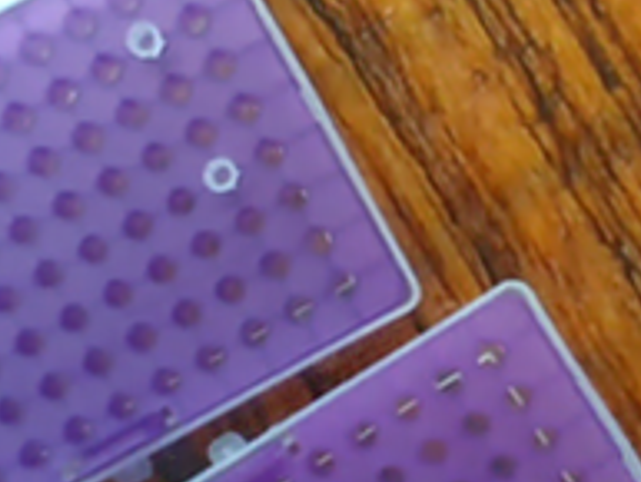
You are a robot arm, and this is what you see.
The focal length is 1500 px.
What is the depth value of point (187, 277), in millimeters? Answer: 266 mm
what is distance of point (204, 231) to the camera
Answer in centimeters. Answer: 26.7 cm
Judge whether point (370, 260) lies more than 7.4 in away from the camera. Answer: yes
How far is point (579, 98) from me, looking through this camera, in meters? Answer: 0.308 m
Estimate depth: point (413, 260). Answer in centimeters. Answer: 30.8 cm
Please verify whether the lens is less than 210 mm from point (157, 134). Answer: no
